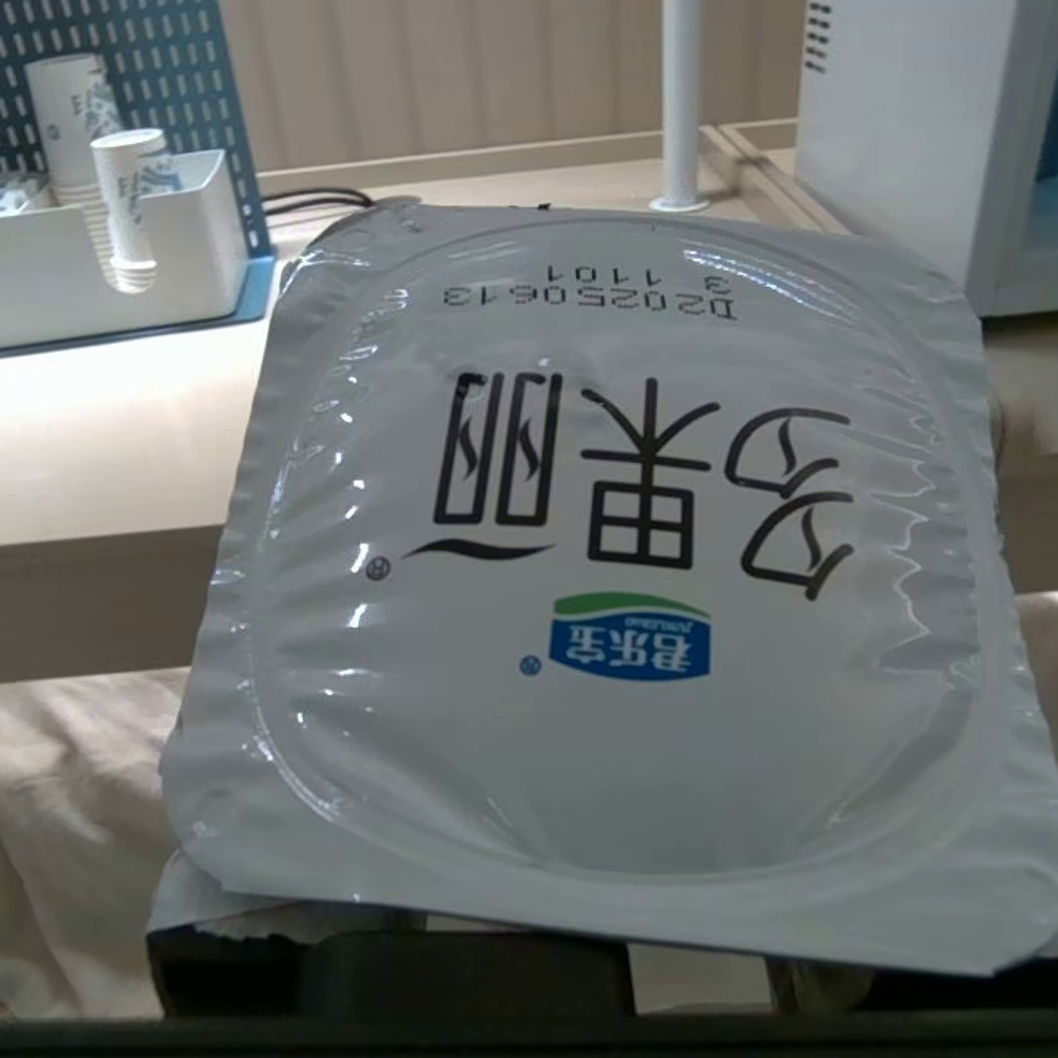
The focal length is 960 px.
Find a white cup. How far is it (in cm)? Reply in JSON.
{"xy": [71, 97], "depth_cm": 72.7}
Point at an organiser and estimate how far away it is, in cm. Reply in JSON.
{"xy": [38, 296], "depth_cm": 73.1}
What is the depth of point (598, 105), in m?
1.05
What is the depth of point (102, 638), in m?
0.55
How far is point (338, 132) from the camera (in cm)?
106.0
